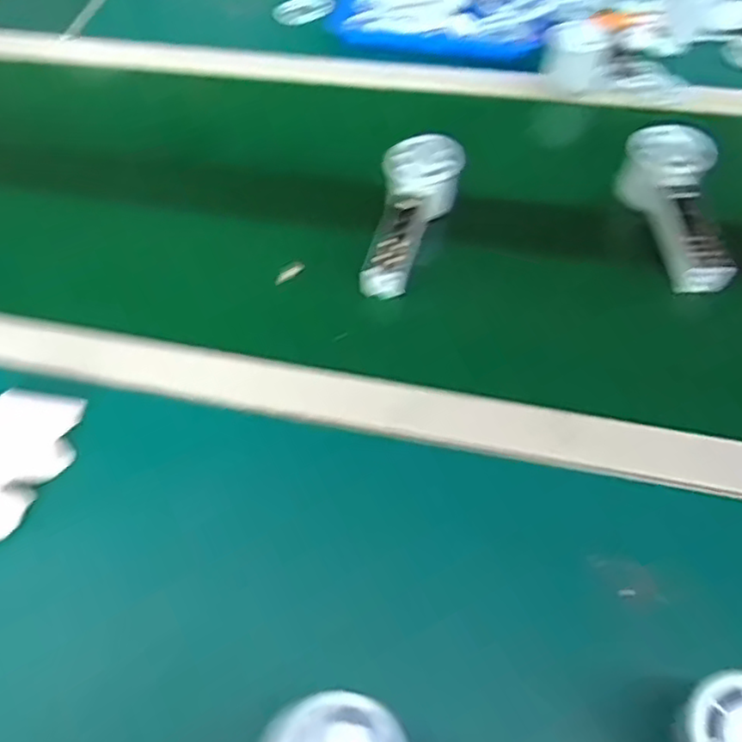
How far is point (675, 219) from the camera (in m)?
0.56
